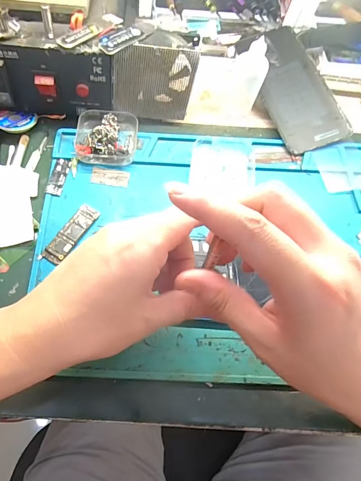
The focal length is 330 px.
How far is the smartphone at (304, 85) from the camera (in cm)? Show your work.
Edges: (266, 32), (333, 144)
Actual size parallel to the image plane ≈ 14.8 cm
Size in the image = sqrt((333 - 266)^2 + (144 - 32)^2) = 131 px
Distance from the camera = focal length * actual size / size in the image = 330 * 14.8 / 131 = 37.3 cm
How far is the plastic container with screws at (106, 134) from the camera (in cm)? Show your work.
Edges: (75, 138), (137, 138)
Actual size parallel to the image plane ≈ 6.4 cm
Size in the image = 137 - 75 = 62 px
Distance from the camera = focal length * actual size / size in the image = 330 * 6.4 / 62 = 34.1 cm
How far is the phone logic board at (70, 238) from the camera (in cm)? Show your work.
Edges: (92, 208), (48, 261)
Actual size parallel to the image plane ≈ 6.3 cm
Size in the image = sqrt((92 - 48)^2 + (261 - 208)^2) = 69 px
Distance from the camera = focal length * actual size / size in the image = 330 * 6.3 / 69 = 30.1 cm
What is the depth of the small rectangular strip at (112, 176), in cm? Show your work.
Edges: (91, 174), (129, 180)
Actual size parallel to the image plane ≈ 3.9 cm
Size in the image = sqrt((129 - 91)^2 + (180 - 174)^2) = 38 px
Distance from the camera = focal length * actual size / size in the image = 330 * 3.9 / 38 = 33.9 cm
